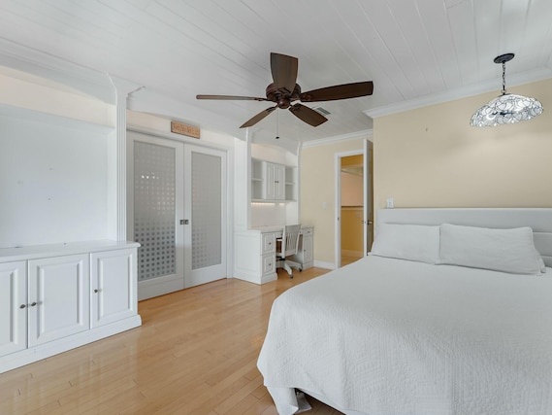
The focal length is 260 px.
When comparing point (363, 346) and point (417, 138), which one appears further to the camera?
point (417, 138)

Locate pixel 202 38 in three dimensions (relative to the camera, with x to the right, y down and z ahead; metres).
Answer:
(-0.56, -1.30, 1.99)

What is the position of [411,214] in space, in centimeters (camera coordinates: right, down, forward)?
(162, 8, 306)

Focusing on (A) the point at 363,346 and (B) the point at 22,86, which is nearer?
(A) the point at 363,346

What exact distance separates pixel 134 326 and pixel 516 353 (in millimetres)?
2827

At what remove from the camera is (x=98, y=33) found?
6.43 ft

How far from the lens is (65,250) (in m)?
2.16

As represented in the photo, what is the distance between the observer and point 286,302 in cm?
154

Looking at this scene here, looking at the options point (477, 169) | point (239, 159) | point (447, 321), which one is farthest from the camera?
point (239, 159)

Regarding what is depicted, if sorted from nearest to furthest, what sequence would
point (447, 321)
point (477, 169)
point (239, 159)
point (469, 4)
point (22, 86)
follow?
point (447, 321) → point (469, 4) → point (22, 86) → point (477, 169) → point (239, 159)

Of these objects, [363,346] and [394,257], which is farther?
[394,257]

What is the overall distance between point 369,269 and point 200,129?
299 cm

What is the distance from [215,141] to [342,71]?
2.25 metres

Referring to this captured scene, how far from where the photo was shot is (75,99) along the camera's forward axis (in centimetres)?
258

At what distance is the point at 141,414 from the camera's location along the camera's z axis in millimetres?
1468

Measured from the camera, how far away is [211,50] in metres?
2.13

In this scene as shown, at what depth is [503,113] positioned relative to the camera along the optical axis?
228cm

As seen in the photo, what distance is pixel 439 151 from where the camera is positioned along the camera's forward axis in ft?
9.80

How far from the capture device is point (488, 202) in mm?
2716

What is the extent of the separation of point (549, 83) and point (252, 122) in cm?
288

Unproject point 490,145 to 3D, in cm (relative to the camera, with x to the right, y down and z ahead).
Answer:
(226, -65, 269)

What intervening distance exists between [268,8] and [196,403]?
2496 mm

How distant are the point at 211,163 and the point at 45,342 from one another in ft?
9.09
